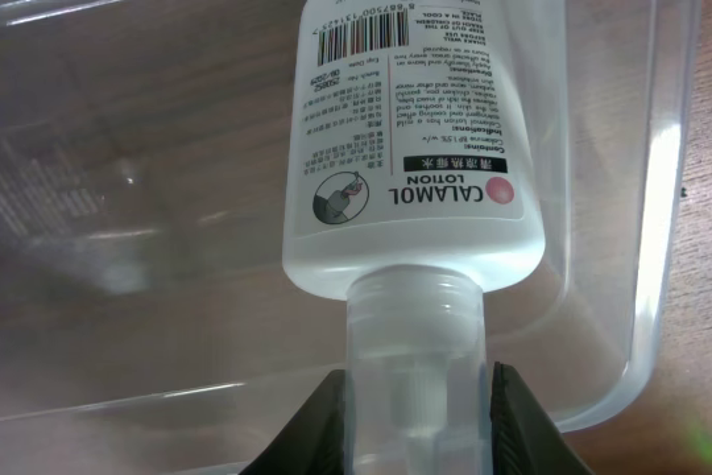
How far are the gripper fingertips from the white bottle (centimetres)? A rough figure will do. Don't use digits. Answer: four centimetres
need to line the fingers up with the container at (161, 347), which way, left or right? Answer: left
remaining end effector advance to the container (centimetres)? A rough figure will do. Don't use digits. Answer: ten centimetres
